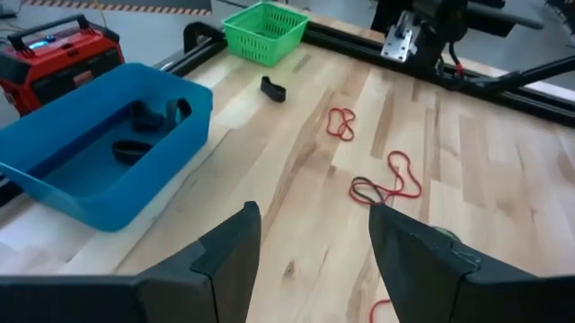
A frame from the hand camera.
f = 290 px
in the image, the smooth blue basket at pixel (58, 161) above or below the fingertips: above
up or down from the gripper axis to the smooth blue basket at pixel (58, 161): down
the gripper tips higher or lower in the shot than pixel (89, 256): higher
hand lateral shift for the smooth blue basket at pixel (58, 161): left: 26.0 centimetres
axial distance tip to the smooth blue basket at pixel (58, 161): 19.5 centimetres
